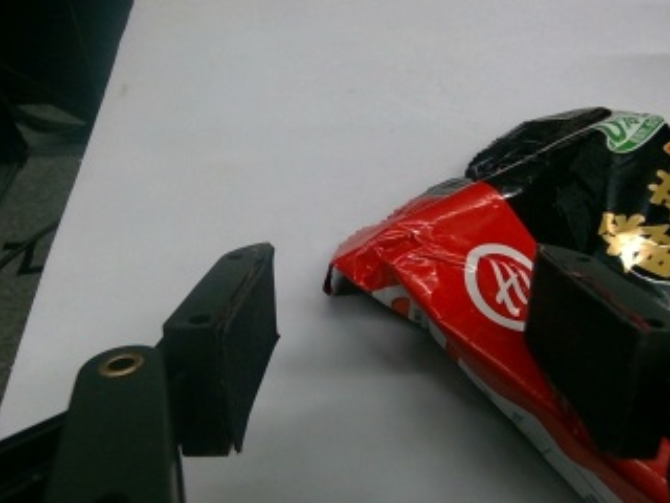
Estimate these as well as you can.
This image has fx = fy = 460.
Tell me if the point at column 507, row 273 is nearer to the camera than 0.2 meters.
yep
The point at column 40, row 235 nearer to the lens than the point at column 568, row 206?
nope
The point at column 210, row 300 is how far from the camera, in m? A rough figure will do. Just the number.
0.08
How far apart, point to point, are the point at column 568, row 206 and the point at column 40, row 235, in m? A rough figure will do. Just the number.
1.18
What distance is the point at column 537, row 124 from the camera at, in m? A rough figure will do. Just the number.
0.18
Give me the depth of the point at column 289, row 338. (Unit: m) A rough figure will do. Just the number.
0.13
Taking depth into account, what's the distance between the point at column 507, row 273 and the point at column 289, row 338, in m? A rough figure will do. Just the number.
0.06
